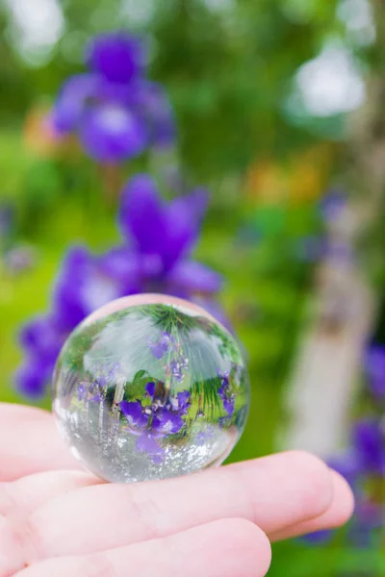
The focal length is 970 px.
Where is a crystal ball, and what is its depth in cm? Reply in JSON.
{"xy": [149, 389], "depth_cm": 24.2}
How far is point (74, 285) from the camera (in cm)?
31.3
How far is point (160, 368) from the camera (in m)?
0.243
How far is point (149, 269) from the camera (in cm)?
31.0
